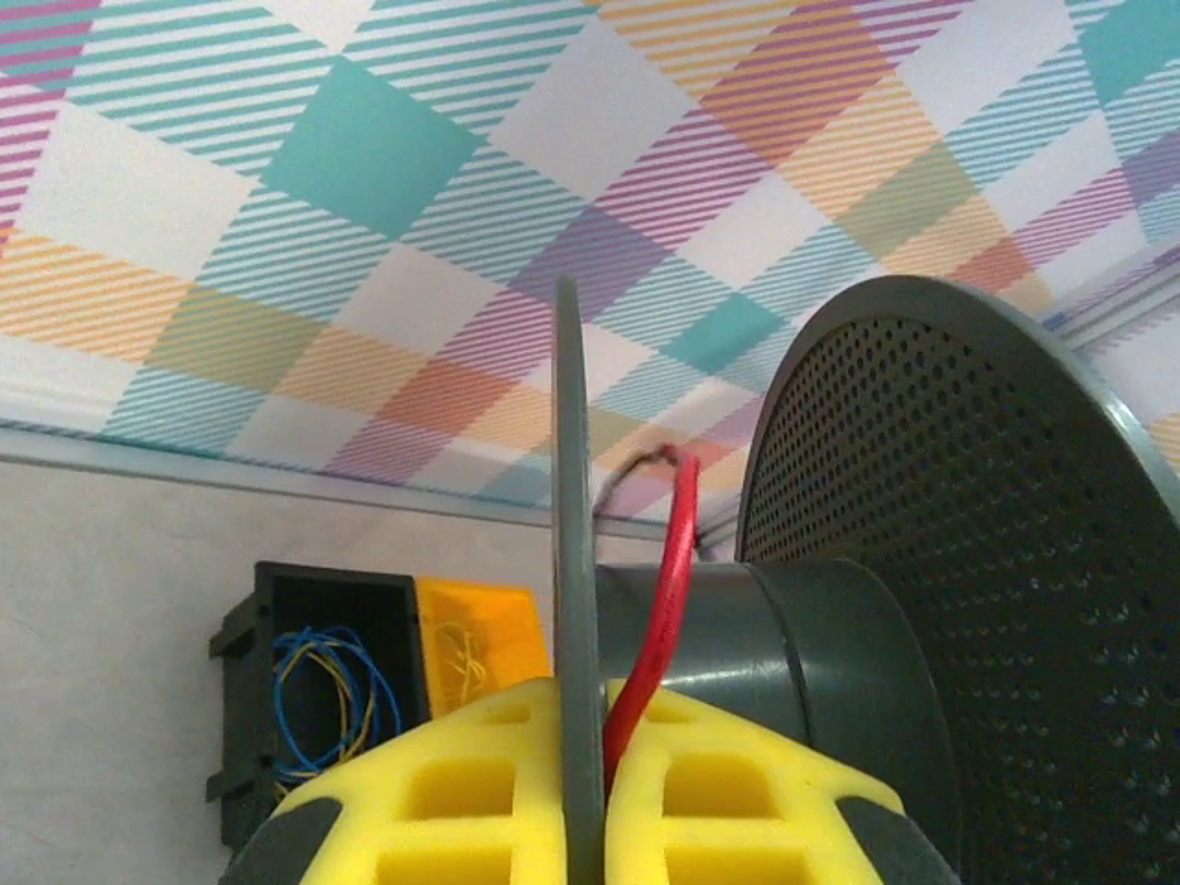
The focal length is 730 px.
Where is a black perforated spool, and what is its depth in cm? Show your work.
Pixel: (941, 450)
Opposite edges: (958, 288), (958, 775)
Size in the image = 775 - 288 = 487 px
Real size: about 8.0 cm
Distance from the camera = focal length * real size / size in the image = 730 * 8.0 / 487 = 12.0 cm
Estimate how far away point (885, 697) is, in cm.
12.3
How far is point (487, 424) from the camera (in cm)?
66.1
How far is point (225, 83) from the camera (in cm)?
33.5
